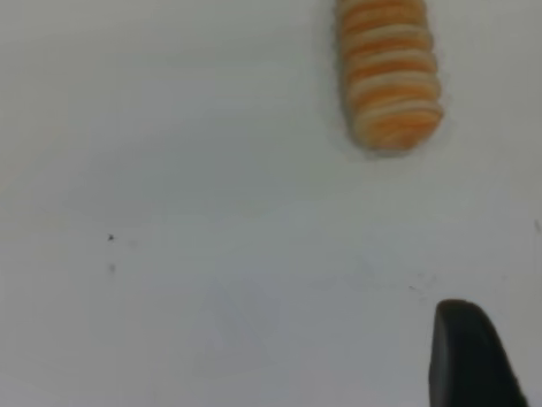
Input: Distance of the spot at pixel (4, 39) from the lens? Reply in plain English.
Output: The depth is 0.506 m.
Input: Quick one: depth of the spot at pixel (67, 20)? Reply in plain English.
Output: Roughly 0.512 m.
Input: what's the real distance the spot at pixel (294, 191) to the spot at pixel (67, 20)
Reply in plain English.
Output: Around 0.209 m, point to point.
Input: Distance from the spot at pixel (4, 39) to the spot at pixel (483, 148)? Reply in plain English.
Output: Approximately 0.342 m.
